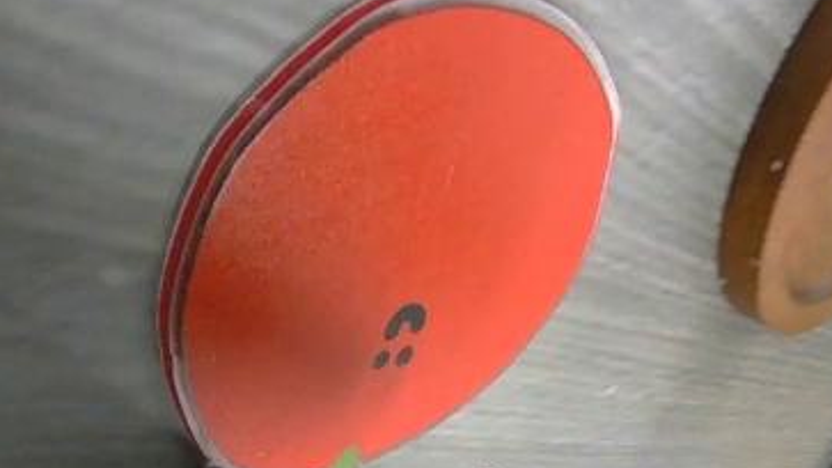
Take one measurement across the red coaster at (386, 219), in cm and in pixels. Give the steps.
Actual size: about 8.2 cm
Opposite edges: (186, 422), (578, 29)
Apparent size = sqrt((578 - 186)^2 + (422 - 29)^2) = 555 px
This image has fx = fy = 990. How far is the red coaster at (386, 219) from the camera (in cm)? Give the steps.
Depth = focal length * actual size / apparent size = 990 * 8.2 / 555 = 14.6 cm
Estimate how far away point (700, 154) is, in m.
0.198
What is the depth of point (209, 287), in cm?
12.7
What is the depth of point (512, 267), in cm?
16.8
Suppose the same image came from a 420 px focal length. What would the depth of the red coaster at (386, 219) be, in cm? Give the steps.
Depth = focal length * actual size / apparent size = 420 * 8.2 / 555 = 6.2 cm
